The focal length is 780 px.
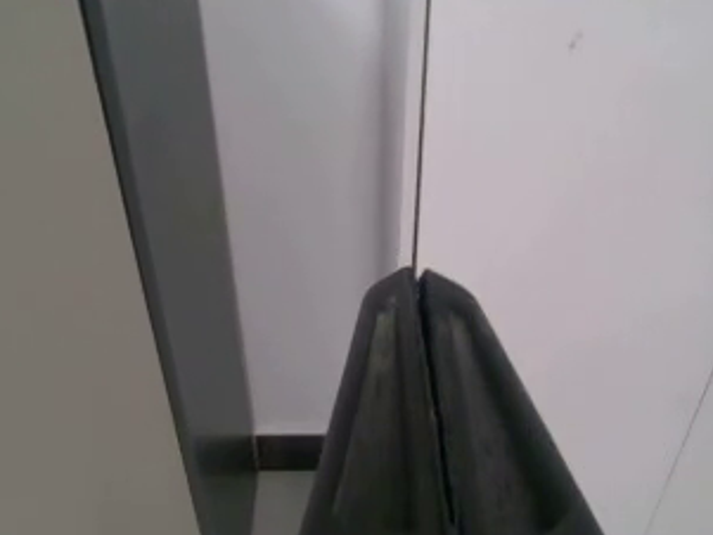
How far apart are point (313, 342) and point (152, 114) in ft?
1.277

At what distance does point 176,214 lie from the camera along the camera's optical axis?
1.695 ft

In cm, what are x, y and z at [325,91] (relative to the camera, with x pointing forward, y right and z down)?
(64.5, -2.7, -14.3)

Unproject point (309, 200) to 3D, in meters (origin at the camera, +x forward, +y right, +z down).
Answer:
(0.705, -0.044, -0.059)

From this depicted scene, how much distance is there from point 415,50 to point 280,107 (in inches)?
11.28

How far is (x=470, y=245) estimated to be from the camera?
453mm

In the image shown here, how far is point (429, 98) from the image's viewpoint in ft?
1.311

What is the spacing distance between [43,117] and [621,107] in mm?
298

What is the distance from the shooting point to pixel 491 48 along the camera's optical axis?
38.6 centimetres

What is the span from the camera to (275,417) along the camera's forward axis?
0.871 meters

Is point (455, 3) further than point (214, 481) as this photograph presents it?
No

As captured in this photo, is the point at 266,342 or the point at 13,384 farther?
the point at 266,342

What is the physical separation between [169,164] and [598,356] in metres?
0.306

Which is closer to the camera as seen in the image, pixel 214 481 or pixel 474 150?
pixel 474 150

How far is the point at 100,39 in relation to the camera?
381mm

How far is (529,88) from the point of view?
399 mm

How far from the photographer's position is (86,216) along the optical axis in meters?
0.438

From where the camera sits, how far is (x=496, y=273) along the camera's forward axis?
0.467m

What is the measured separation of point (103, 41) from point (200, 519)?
0.388 metres

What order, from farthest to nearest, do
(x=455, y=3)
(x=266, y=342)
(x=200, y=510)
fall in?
(x=266, y=342) → (x=200, y=510) → (x=455, y=3)

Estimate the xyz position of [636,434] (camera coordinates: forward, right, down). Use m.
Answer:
(0.550, 0.201, 0.121)

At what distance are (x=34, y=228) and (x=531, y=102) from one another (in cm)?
28.4

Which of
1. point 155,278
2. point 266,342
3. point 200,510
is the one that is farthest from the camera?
point 266,342
